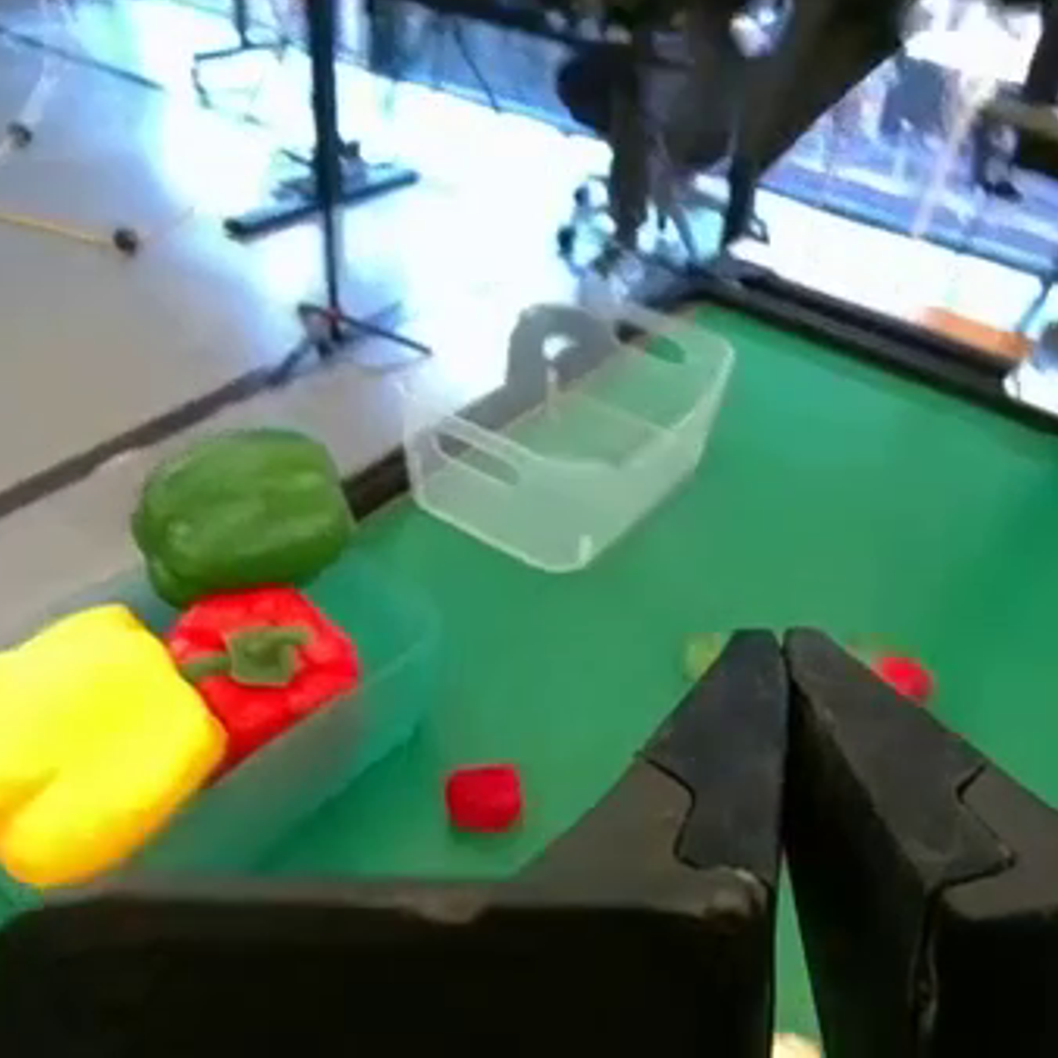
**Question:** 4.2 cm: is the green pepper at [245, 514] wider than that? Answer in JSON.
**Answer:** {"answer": true}

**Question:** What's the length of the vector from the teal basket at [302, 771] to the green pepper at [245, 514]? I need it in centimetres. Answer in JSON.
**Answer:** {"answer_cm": 10.7}

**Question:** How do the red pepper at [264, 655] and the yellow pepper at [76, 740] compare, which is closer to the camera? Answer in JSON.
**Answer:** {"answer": "yellow pepper"}

